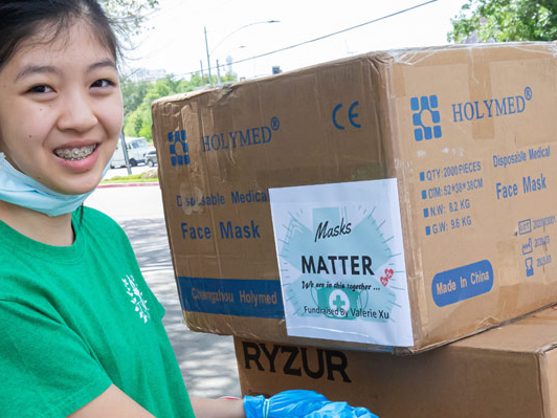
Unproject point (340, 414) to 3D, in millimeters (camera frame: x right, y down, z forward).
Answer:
(114, 377, 1389)

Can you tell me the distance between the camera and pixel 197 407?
159 cm

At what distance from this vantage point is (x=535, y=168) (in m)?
1.62

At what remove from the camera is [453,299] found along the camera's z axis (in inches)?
58.1

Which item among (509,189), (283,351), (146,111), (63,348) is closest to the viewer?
(63,348)

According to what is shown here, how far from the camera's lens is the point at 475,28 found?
19.1 meters

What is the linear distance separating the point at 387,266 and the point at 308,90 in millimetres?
381

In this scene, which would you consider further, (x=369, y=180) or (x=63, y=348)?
(x=369, y=180)

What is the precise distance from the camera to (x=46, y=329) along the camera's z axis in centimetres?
106

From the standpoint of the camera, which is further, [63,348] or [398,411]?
[398,411]

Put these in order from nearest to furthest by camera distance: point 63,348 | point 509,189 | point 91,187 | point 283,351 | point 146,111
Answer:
point 63,348, point 91,187, point 509,189, point 283,351, point 146,111

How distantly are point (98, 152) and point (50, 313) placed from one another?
0.30 m

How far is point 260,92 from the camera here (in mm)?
1612

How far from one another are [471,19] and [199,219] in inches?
726

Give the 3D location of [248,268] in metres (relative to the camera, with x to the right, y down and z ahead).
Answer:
(-0.07, 0.14, 1.72)

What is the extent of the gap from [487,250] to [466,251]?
64 millimetres

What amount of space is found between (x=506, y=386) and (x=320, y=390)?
1.71 ft

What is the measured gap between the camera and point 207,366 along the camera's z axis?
4797mm

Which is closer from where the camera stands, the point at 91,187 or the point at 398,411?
the point at 91,187

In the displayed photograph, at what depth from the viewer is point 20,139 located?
3.88 feet

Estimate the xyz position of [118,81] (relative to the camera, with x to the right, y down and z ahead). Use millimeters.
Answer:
(-268, -214, 1270)

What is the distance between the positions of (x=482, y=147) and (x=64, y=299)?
0.86 meters

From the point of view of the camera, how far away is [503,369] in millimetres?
1416
